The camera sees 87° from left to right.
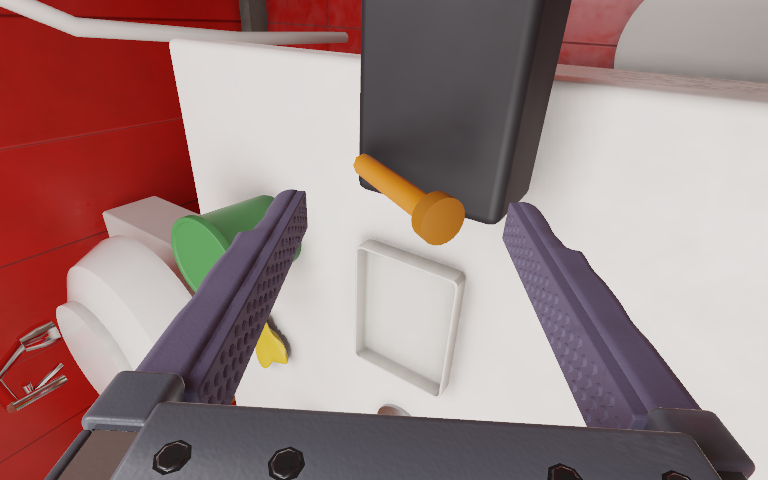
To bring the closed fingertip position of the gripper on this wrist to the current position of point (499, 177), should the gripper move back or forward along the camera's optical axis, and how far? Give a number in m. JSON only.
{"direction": "forward", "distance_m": 0.096}

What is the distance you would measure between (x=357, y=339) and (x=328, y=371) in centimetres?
13.3

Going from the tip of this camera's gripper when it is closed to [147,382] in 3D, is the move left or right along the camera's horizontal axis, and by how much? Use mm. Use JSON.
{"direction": "left", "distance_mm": 52}

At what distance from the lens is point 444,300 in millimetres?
426

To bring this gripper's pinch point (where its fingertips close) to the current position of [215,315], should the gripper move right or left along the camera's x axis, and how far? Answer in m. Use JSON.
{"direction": "left", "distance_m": 0.048}

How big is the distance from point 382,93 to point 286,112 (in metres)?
0.200

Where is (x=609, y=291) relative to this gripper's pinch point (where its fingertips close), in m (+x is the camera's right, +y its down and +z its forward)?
(0.052, 0.024, -0.057)

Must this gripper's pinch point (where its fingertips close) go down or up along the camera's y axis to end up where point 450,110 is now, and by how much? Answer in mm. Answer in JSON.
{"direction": "up", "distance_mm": 73}

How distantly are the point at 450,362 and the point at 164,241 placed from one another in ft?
3.015

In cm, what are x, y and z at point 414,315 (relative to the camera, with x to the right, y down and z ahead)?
(3.4, 8.5, 45.8)

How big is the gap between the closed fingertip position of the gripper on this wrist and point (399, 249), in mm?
265

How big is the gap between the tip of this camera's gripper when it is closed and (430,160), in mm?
128

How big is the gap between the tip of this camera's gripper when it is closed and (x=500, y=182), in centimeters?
12.1

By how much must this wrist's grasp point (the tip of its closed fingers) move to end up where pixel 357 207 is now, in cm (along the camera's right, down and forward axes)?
(-3.8, -2.5, 27.9)

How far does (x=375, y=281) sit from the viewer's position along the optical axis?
47.2 centimetres

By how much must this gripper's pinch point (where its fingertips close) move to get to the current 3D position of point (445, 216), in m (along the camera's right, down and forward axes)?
(0.023, -0.002, 0.045)

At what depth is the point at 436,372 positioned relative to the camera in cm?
47.4

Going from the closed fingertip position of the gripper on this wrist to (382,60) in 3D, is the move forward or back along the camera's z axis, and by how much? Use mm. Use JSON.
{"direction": "forward", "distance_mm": 108}

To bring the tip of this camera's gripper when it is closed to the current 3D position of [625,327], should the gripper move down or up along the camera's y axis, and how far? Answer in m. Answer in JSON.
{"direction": "down", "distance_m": 0.031}

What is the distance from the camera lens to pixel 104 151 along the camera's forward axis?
122.6cm
